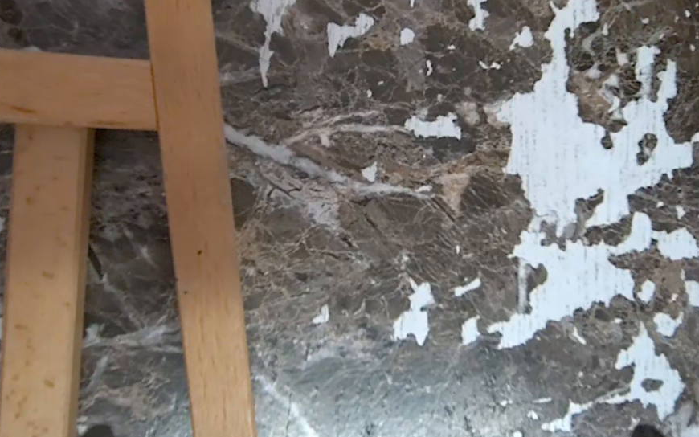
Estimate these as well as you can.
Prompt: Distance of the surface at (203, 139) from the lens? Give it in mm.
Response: 159

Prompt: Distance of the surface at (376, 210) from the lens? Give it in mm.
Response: 206

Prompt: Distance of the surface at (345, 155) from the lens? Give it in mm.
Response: 201

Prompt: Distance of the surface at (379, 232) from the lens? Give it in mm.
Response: 207

